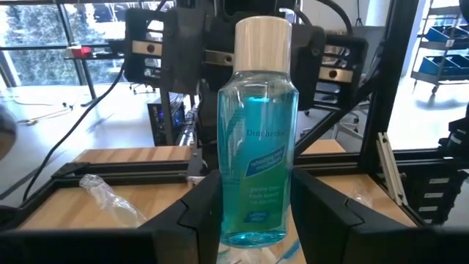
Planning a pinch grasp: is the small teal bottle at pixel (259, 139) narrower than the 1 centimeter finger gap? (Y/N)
N.
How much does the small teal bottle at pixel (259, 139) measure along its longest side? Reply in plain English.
Around 9.1 centimeters, longest side.
